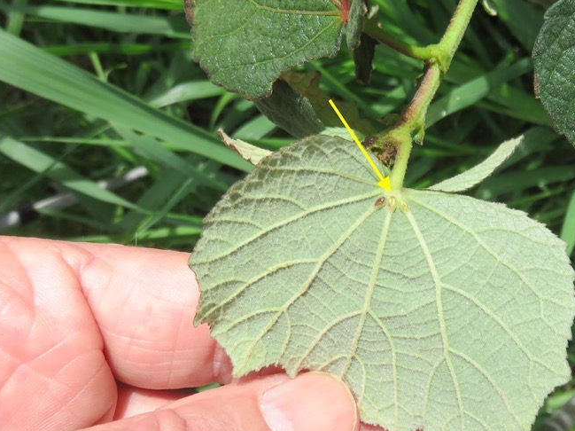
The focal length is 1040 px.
true length of the green leaf @ (x=390, y=295) (centimetres): 6
